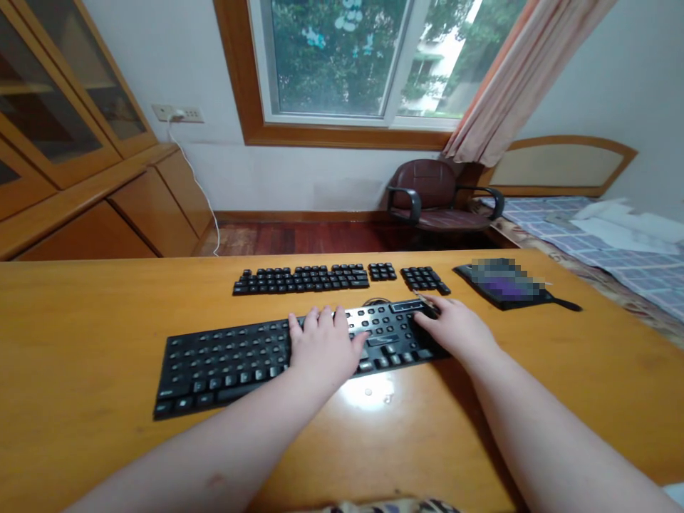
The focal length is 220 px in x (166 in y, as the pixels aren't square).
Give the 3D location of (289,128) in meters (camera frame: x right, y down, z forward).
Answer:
(-0.318, -1.011, 1.303)

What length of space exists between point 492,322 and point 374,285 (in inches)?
9.08

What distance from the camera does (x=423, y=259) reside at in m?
0.567

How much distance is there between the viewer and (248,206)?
1.876 metres

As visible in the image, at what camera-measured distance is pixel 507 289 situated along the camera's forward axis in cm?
50.6

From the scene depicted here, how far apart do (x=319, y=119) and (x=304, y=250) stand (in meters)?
1.034

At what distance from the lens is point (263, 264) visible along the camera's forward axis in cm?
49.2

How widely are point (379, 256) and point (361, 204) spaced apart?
1.403 meters

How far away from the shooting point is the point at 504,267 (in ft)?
1.872

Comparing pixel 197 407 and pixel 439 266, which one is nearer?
pixel 197 407

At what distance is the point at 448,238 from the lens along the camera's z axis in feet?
6.246

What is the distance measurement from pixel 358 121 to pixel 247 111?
2.053 ft

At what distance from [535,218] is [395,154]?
40.41 inches

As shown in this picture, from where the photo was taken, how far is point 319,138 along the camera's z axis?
136.8 centimetres

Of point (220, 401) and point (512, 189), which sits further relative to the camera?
point (512, 189)

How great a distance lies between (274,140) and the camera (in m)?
1.351

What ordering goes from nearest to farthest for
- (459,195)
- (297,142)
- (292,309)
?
(292,309)
(297,142)
(459,195)

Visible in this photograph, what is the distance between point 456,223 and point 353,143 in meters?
0.921

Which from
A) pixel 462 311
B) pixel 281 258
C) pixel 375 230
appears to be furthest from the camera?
pixel 375 230

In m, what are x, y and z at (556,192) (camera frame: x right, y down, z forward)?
(1.563, -0.627, 1.776)

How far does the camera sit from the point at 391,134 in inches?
55.44

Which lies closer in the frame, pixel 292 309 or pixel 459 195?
pixel 292 309

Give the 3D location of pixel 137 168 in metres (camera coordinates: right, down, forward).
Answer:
(-0.865, -0.493, 0.868)
